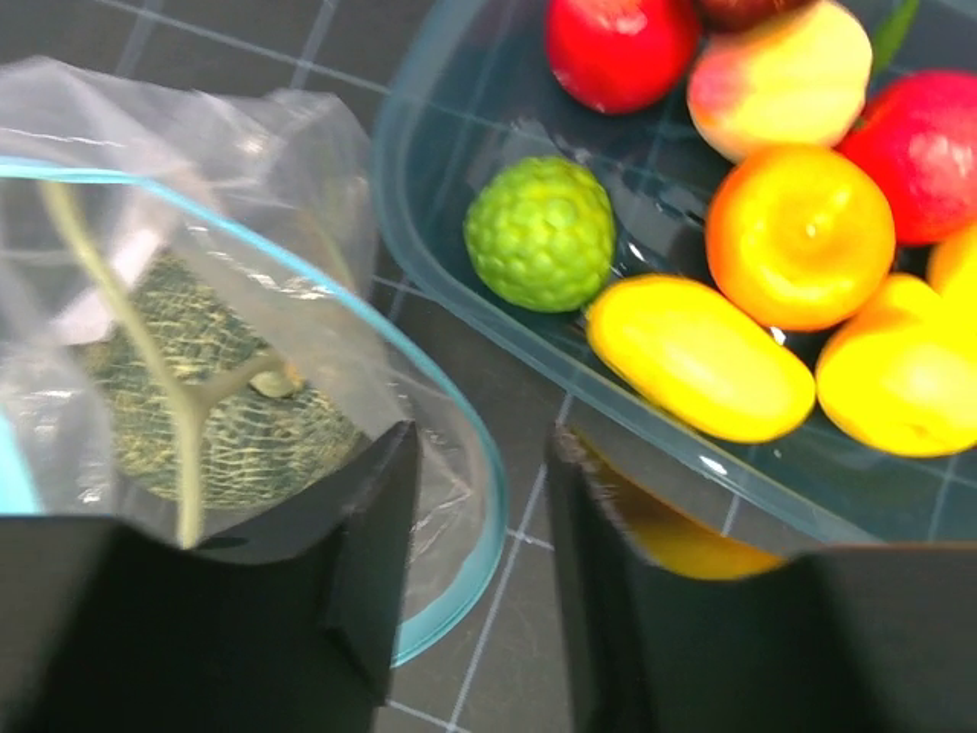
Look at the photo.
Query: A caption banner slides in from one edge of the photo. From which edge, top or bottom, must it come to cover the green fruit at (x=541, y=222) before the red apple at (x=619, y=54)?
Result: bottom
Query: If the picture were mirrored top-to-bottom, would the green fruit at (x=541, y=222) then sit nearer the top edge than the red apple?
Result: yes
